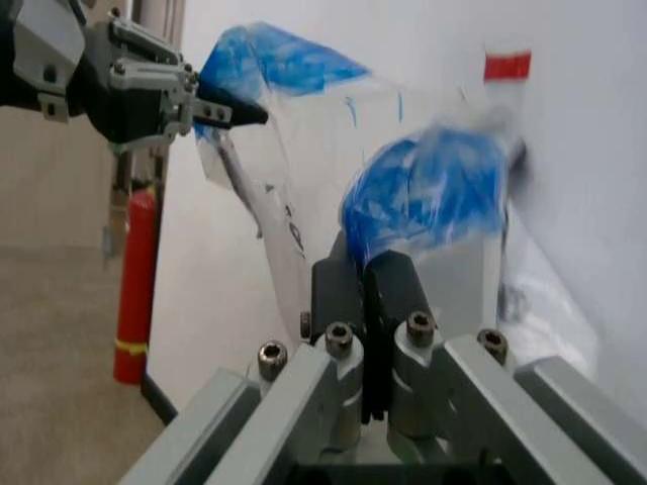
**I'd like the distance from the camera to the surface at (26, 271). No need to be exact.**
143 cm

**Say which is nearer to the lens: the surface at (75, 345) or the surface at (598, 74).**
the surface at (598, 74)

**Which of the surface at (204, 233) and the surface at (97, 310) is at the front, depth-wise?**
the surface at (204, 233)

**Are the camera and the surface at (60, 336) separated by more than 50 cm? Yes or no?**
yes

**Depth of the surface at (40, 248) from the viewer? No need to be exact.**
170 cm

